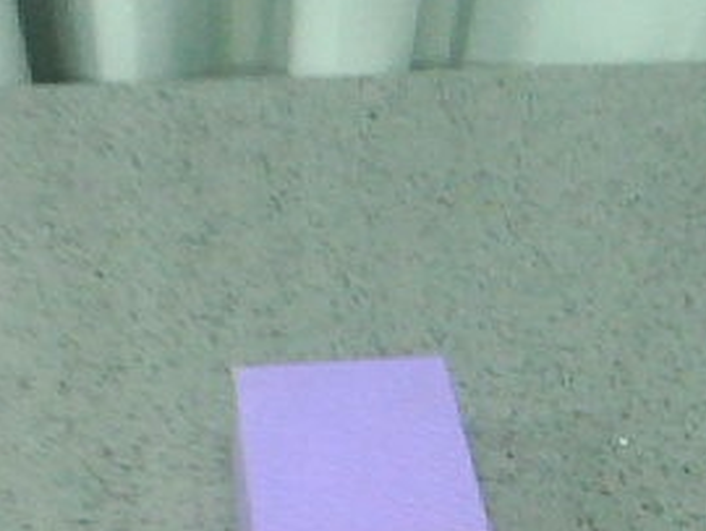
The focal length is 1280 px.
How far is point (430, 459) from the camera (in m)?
0.339
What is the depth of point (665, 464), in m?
0.413
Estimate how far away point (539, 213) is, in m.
0.490
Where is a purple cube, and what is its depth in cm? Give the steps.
Position in the image: (364, 519)
Edge pixels: (243, 515), (479, 488)
Size in the image = √((479 − 243)² + (515 − 488)²) = 238 px
Physical size ≈ 6.2 cm
Distance from the camera = focal length × physical size ÷ size in the image = 1280 × 6.2 ÷ 238 = 33.3 cm
